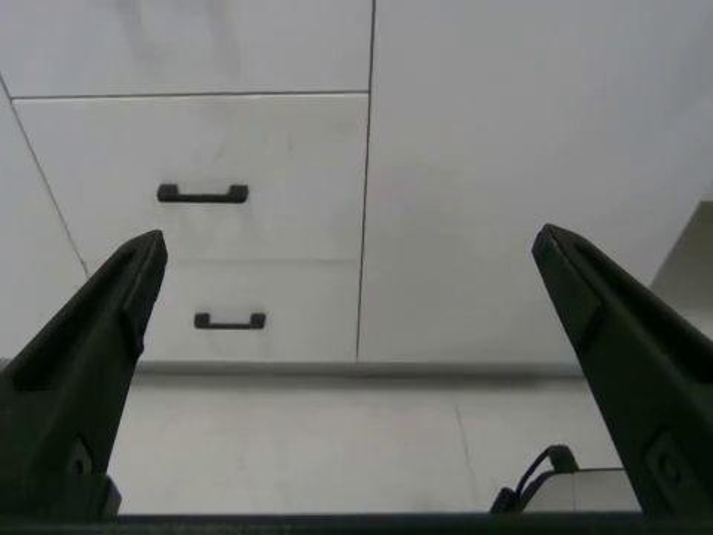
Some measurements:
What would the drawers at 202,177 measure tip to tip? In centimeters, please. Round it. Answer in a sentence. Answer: It measures roughly 36 centimeters.
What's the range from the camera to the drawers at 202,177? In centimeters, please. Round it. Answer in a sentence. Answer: It's roughly 56 centimeters from the lens.
